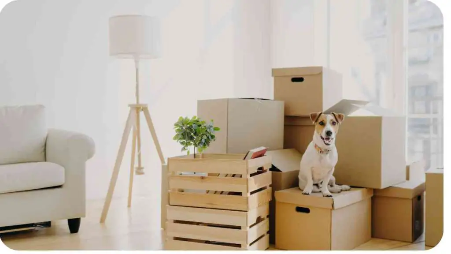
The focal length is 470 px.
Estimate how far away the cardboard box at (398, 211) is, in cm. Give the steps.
Opposite edges: (407, 180), (407, 242)
Actual size ≈ 33.4 cm
Size in pixels = 242 - 180 = 62 px
Depth = focal length · actual size / size in pixels = 470 · 33.4 / 62 = 253.2 cm
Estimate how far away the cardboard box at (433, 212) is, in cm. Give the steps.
Opposite edges: (434, 169), (433, 246)
Actual size ≈ 38.5 cm
Size in pixels = √((434 - 433)² + (246 - 169)²) = 77 px
Depth = focal length · actual size / size in pixels = 470 · 38.5 / 77 = 235.0 cm
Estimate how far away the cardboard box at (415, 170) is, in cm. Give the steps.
Opposite edges: (415, 160), (415, 182)
Actual size ≈ 12.9 cm
Size in pixels = 182 - 160 = 22 px
Depth = focal length · actual size / size in pixels = 470 · 12.9 / 22 = 275.6 cm
